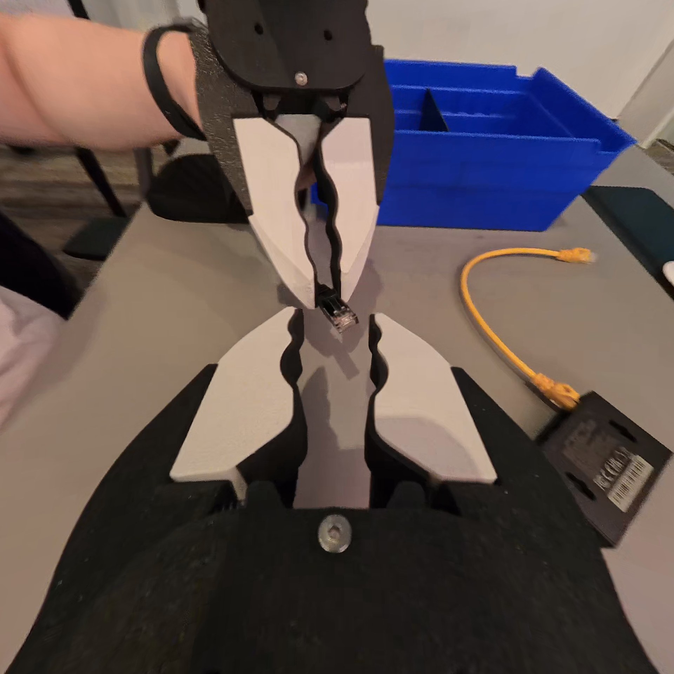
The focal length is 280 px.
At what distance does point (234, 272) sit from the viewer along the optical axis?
285 millimetres

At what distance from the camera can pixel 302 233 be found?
0.468 feet

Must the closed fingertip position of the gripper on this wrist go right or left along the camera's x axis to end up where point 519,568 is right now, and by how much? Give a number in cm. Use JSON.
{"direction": "right", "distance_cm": 3.0}

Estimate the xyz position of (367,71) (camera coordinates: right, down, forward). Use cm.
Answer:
(1.5, -13.1, 13.9)

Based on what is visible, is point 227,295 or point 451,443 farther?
point 227,295

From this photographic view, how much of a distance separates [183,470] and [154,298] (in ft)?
0.820

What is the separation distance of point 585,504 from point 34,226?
2179 mm

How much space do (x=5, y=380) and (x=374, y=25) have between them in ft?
9.448

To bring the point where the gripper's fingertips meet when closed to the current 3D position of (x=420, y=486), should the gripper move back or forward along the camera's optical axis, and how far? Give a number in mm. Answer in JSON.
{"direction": "back", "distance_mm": 84}

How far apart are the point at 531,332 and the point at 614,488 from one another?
0.132 meters

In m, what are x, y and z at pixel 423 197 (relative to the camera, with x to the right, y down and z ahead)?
(0.092, -0.149, 0.303)

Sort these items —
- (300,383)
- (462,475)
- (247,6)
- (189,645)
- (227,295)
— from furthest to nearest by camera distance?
(227,295)
(300,383)
(247,6)
(462,475)
(189,645)

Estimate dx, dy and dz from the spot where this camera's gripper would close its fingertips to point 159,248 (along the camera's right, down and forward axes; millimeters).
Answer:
(-187, -83, 157)

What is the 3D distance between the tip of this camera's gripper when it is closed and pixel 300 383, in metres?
0.096

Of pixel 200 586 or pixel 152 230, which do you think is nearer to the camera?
pixel 200 586

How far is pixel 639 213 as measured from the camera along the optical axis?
0.376m

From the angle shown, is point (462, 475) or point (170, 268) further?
point (170, 268)

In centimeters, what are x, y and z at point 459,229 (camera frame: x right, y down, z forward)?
(14.7, -12.9, 34.1)

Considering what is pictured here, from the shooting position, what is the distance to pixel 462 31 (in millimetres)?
2022

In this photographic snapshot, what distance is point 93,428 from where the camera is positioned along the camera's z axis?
0.644ft

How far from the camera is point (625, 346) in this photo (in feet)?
0.835

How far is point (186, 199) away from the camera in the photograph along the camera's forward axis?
316mm

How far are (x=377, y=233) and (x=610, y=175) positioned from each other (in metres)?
0.404

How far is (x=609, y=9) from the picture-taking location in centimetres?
195.4

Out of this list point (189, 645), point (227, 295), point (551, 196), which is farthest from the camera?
point (551, 196)

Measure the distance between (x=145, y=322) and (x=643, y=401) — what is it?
41.7 cm

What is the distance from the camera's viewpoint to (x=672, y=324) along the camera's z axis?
0.272 metres
